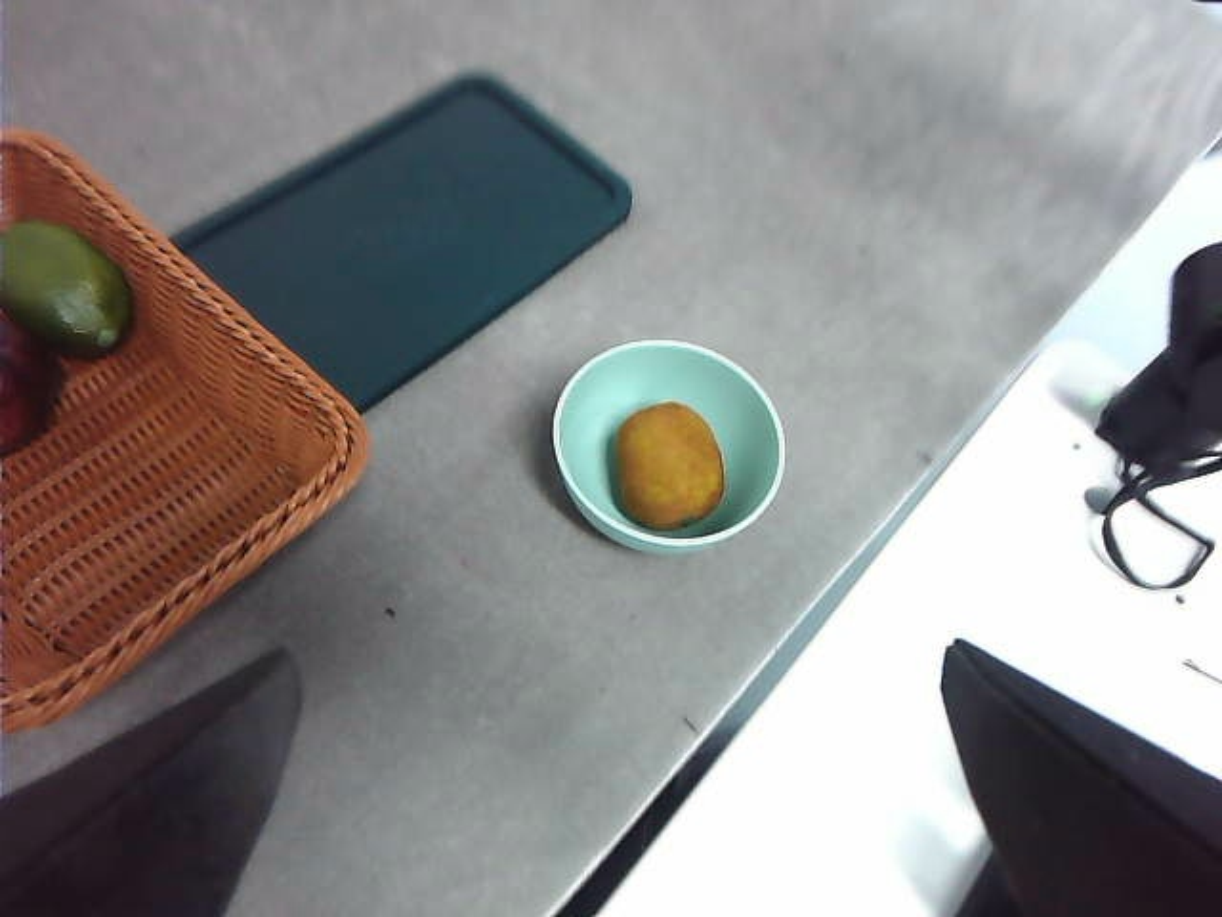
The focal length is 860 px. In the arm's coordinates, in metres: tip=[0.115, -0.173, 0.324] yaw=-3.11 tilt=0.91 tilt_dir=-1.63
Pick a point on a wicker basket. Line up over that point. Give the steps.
Wicker basket: pixel (197, 447)
Going straight down, the gripper lands at: (552, 888)
Gap right in the picture ≈ -0.192 m
Gap up in the picture ≈ 0.202 m
Picture right, in the arm's axes = (cos(yaw), sin(yaw)) = (cos(-3.11), sin(-3.11)) = (-1.000, -0.032)
Picture up, in the arm's axes = (-sin(yaw), cos(yaw)) = (0.032, -1.000)
Move = gap right × picture right + gap up × picture up = -0.192 × (-1.000, -0.032) + 0.202 × (0.032, -1.000) = (0.198, -0.196) m
Goal = tip + move = (0.115, -0.173) + (0.198, -0.196) = (0.313, -0.369) m
Length of the move = √(0.198² + (-0.196)²) = 0.279 m
Lined up to begin with (within 0.02 m)? 0.279 ≥ 0.02, so no
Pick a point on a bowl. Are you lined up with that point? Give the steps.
Bowl: pixel (631, 377)
Going straight down, the gripper lands at: (552, 888)
Gap right in the picture ≈ 0.032 m
Gap up in the picture ≈ 0.249 m
Picture right, in the arm's axes = (cos(yaw), sin(yaw)) = (cos(-3.11), sin(-3.11)) = (-1.000, -0.032)
Picture up, in the arm's axes = (-sin(yaw), cos(yaw)) = (0.032, -1.000)
Move = gap right × picture right + gap up × picture up = 0.032 × (-1.000, -0.032) + 0.249 × (0.032, -1.000) = (-0.024, -0.250) m
Goal = tip + move = (0.115, -0.173) + (-0.024, -0.250) = (0.091, -0.423) m
Length of the move = √((-0.024)² + (-0.250)²) = 0.251 m
Lined up (within 0.02 m)? 0.251 ≥ 0.02, so no
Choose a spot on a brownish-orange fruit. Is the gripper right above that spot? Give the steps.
Brownish-orange fruit: pixel (669, 457)
Going straight down, the gripper lands at: (552, 888)
Gap right in the picture ≈ 0.050 m
Gap up in the picture ≈ 0.194 m
Picture right, in the arm's axes = (cos(yaw), sin(yaw)) = (cos(-3.11), sin(-3.11)) = (-1.000, -0.032)
Picture up, in the arm's axes = (-sin(yaw), cos(yaw)) = (0.032, -1.000)
Move = gap right × picture right + gap up × picture up = 0.050 × (-1.000, -0.032) + 0.194 × (0.032, -1.000) = (-0.044, -0.196) m
Goal = tip + move = (0.115, -0.173) + (-0.044, -0.196) = (0.071, -0.369) m
Length of the move = √((-0.044)² + (-0.196)²) = 0.201 m
Lined up (within 0.02 m)? 0.201 ≥ 0.02, so no
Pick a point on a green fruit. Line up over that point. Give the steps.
Green fruit: pixel (65, 291)
Going straight down, the gripper lands at: (552, 888)
Gap right in the picture ≈ -0.249 m
Gap up in the picture ≈ 0.254 m
Picture right, in the arm's axes = (cos(yaw), sin(yaw)) = (cos(-3.11), sin(-3.11)) = (-1.000, -0.032)
Picture up, in the arm's axes = (-sin(yaw), cos(yaw)) = (0.032, -1.000)
Move = gap right × picture right + gap up × picture up = -0.249 × (-1.000, -0.032) + 0.254 × (0.032, -1.000) = (0.257, -0.246) m
Goal = tip + move = (0.115, -0.173) + (0.257, -0.246) = (0.372, -0.419) m
Length of the move = √(0.257² + (-0.246)²) = 0.356 m
Lined up to begin with (within 0.02 m)? 0.356 ≥ 0.02, so no
